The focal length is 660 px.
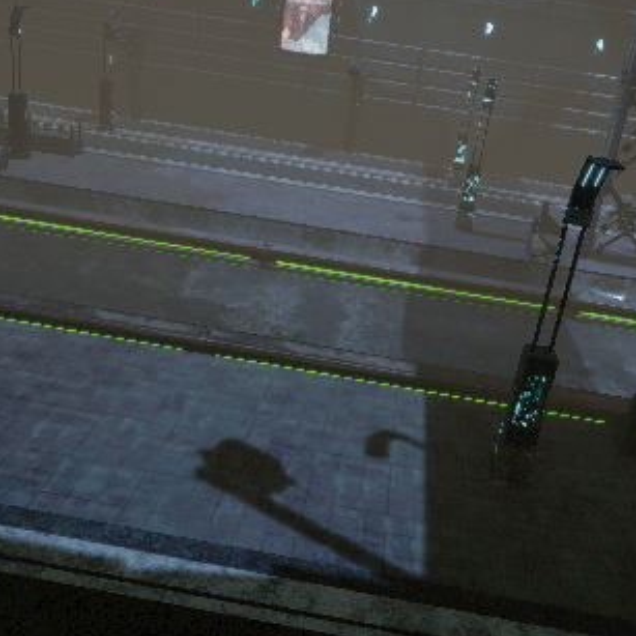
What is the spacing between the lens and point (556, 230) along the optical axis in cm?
2562

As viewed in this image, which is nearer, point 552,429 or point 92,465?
point 92,465

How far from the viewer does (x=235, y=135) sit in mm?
36198

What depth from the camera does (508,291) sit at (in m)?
20.8

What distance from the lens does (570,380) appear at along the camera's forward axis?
56.4ft

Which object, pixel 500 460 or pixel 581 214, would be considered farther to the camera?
pixel 500 460

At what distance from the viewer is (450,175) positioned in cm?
3128

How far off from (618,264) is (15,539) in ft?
68.8

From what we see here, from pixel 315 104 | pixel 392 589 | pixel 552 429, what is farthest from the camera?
pixel 315 104

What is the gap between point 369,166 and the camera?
3318cm

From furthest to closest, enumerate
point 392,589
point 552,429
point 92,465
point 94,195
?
point 94,195, point 552,429, point 92,465, point 392,589

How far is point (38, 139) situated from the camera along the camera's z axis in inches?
1084

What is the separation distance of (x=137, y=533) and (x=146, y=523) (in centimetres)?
21

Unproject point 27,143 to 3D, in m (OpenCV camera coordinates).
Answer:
(-11.26, -6.86, 26.17)

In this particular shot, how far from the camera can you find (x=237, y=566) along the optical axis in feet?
29.9

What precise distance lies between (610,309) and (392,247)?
24.2 feet

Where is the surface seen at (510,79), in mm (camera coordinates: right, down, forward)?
(10157, -12546, 33478)

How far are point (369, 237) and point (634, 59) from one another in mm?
10400

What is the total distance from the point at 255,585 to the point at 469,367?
386 inches

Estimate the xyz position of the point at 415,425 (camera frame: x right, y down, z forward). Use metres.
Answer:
(1.86, 1.99, 12.53)

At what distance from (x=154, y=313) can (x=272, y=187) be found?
10.8 metres

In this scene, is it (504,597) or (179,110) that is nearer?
(504,597)

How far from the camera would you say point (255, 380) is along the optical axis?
13.4 metres
